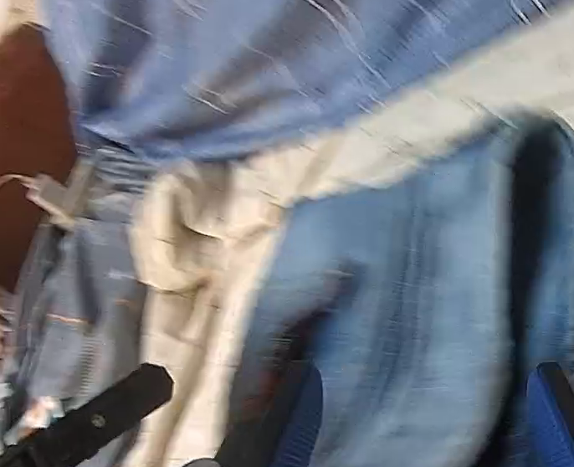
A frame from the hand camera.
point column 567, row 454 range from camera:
78 mm.
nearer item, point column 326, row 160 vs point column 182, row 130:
Point column 326, row 160.
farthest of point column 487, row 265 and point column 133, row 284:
Point column 133, row 284.
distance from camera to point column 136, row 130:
610 mm.
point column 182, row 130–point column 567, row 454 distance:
556 mm.
